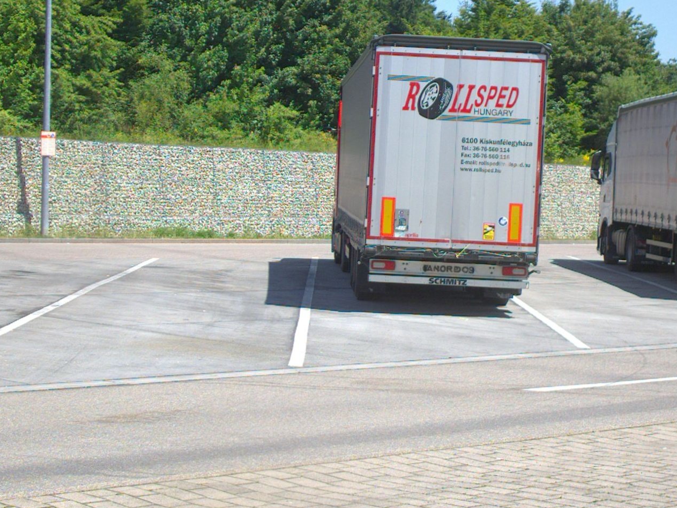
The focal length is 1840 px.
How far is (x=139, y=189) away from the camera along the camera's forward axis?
50724mm

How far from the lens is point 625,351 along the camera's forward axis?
73.2 ft

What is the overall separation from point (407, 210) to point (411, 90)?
1.71m

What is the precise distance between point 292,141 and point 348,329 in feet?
112

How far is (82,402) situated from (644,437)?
5.29 metres

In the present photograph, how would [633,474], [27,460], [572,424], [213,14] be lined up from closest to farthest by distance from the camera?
[633,474]
[27,460]
[572,424]
[213,14]

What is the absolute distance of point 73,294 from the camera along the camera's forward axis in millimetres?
27778

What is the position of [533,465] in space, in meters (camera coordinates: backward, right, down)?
(-10.48, 1.11, 1.20)

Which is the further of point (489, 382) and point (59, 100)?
point (59, 100)

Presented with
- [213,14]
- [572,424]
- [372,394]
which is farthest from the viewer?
[213,14]

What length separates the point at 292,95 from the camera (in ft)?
194

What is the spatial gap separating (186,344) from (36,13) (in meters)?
32.4

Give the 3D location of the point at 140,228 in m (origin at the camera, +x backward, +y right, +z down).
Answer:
(-50.62, -5.45, -0.68)

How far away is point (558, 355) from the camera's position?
21.5 metres

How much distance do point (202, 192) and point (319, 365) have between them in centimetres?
3343

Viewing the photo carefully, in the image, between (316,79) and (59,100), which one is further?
(316,79)

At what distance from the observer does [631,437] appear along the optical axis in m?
11.7

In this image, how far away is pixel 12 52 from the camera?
50.6 meters

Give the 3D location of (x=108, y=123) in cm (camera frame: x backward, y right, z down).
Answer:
(-5204, -651, -368)

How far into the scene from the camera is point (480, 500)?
9154 mm

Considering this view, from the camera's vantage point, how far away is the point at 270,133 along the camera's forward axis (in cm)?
5746

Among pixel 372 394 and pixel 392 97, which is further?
pixel 392 97

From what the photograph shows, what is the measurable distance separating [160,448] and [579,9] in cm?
6362
